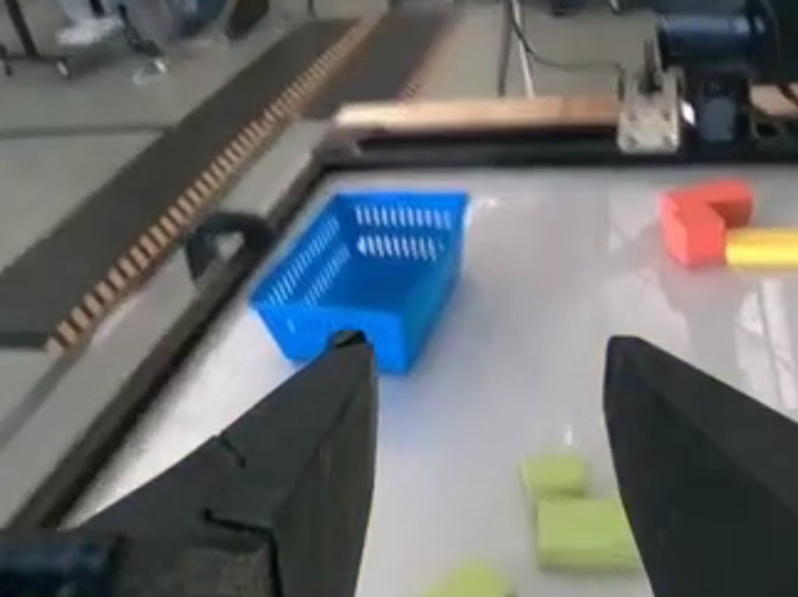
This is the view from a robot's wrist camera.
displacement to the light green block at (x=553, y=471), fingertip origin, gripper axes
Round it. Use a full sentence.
Your fingertips get to the light green block at (x=553, y=471) if you move the hand 6 centimetres right, 20 centimetres down and 25 centimetres forward.
